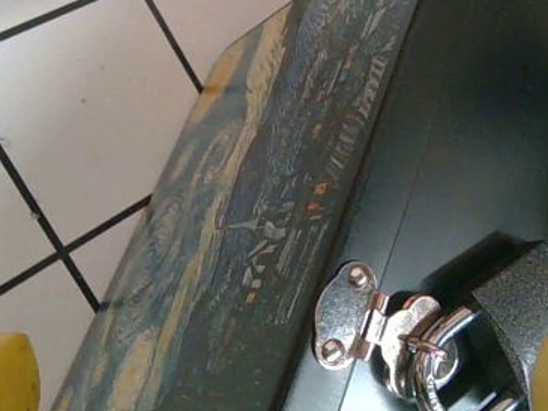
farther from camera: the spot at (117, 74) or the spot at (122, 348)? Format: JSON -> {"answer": "spot at (117, 74)"}
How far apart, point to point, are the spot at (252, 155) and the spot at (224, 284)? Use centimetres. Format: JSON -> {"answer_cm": 4.6}
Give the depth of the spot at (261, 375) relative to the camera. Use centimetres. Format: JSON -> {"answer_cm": 12.9}
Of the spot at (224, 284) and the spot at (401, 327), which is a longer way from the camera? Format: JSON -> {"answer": "spot at (224, 284)"}
